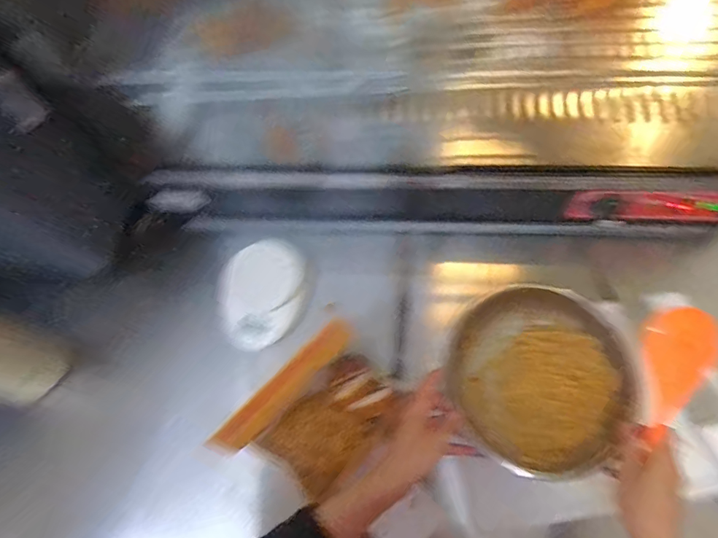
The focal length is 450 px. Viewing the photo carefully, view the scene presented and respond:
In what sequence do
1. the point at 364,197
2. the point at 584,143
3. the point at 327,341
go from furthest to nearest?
the point at 364,197, the point at 584,143, the point at 327,341

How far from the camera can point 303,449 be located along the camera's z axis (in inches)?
21.51

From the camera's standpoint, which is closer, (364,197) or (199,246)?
(364,197)

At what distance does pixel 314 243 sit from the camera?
26.65 inches

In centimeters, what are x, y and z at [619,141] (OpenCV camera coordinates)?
(34.5, -17.0, 56.0)

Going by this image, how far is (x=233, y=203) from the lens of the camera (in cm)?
67.2

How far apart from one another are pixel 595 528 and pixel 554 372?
0.269m

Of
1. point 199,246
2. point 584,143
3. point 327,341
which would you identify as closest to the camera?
point 327,341

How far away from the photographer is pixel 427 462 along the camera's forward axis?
43.4 centimetres

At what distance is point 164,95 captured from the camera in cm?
59.3

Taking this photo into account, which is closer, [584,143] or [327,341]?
[327,341]

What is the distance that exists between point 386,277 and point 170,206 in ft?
1.102

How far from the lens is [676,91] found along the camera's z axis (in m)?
0.575

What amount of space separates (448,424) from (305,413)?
0.190 metres

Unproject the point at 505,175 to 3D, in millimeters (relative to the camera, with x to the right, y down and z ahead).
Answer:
(196, -126, 583)

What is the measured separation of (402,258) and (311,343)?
11.00 inches

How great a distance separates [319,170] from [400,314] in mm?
230

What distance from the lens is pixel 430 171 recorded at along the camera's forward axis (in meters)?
0.572

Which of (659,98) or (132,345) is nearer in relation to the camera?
(659,98)

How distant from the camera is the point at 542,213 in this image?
0.649 meters

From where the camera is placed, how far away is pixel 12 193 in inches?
24.61

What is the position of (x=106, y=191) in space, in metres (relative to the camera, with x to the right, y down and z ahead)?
(-0.383, -0.119, 0.735)

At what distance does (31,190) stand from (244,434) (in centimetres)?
45.0
